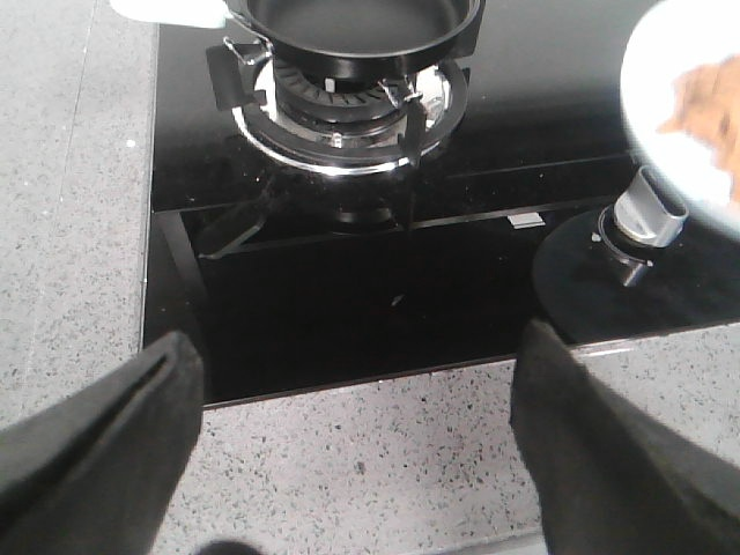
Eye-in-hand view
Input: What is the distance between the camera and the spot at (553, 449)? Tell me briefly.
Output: About 0.095 m.
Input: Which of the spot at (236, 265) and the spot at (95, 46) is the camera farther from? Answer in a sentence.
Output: The spot at (95, 46) is further away.
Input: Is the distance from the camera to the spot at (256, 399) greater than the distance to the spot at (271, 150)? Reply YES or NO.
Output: NO
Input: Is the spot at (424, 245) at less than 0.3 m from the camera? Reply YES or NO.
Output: NO
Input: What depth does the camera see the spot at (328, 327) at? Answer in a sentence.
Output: I'd estimate 0.324 m.
